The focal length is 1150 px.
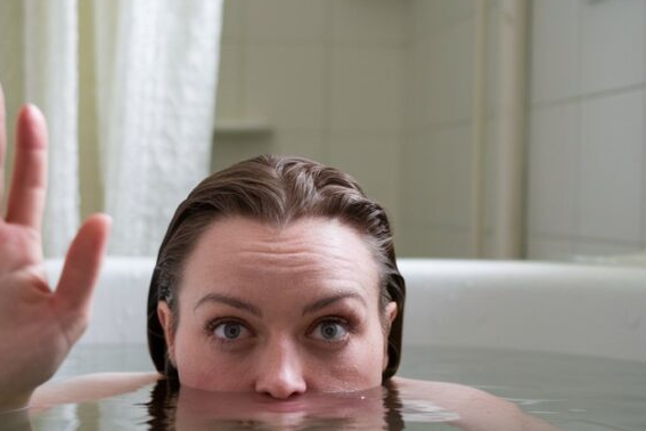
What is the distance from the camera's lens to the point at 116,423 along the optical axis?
1072 millimetres

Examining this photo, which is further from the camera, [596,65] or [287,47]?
[287,47]

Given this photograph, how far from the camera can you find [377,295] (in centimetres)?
118

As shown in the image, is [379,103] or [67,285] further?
[379,103]

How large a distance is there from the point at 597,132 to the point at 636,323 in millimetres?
691

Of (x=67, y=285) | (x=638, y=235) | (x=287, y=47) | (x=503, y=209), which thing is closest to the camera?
(x=67, y=285)

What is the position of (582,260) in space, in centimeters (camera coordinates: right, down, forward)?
(47, 8, 210)

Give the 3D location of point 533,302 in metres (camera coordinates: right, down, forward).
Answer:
(0.33, 0.14, 1.85)

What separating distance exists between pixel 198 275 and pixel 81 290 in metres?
0.23

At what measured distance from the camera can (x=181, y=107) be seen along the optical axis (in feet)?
7.67

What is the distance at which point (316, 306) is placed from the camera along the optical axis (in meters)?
1.07

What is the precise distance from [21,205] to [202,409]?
0.27 metres

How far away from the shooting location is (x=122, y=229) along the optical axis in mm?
2253

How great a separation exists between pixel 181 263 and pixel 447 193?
1.96 m

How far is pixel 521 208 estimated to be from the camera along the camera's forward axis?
2.66 meters

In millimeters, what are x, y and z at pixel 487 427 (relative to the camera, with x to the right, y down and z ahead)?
(151, 195, 1070)

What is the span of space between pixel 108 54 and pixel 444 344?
0.93 m

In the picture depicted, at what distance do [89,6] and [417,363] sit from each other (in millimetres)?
1094

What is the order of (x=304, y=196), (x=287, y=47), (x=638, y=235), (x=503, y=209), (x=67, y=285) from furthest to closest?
1. (x=287, y=47)
2. (x=503, y=209)
3. (x=638, y=235)
4. (x=304, y=196)
5. (x=67, y=285)

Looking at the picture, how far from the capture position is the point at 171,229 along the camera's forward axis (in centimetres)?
122

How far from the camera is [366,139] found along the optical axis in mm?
3496

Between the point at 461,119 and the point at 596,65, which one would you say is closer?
the point at 596,65

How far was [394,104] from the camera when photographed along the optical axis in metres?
3.50
